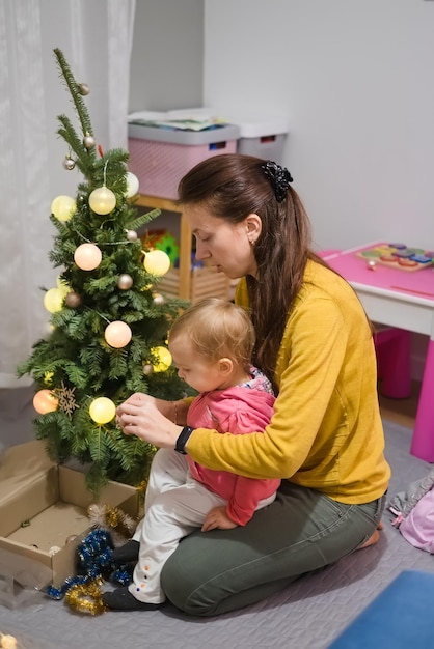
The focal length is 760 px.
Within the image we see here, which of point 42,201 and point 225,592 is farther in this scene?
point 42,201

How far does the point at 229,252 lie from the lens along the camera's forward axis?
1371mm

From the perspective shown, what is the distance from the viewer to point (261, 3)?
265 cm

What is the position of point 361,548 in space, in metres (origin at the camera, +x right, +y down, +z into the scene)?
(0.32, 0.49, 1.67)

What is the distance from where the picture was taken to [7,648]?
1.29 metres

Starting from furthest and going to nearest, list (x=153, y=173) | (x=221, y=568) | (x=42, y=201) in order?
(x=153, y=173)
(x=42, y=201)
(x=221, y=568)

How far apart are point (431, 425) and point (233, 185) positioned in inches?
39.6

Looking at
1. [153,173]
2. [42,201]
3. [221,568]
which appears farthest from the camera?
[153,173]

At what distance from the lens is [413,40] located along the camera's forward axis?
2338 millimetres

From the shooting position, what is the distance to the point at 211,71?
286cm

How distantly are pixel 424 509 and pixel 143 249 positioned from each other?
2.82 ft

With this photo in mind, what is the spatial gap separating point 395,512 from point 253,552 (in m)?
0.52

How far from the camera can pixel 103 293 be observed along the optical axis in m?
1.57

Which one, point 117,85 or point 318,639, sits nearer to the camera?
point 318,639

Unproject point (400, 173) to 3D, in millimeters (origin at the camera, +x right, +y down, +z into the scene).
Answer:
(596, -491, 2463)

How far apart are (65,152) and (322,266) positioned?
955mm

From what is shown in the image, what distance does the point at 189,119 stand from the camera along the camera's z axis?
2.55m

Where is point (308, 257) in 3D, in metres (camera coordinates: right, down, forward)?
(0.17, -0.13, 1.42)

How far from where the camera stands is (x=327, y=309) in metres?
1.34

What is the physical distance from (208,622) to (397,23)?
73.2 inches

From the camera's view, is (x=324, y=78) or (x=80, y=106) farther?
(x=324, y=78)

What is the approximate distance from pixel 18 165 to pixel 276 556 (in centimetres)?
124

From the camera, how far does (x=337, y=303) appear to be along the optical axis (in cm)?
137
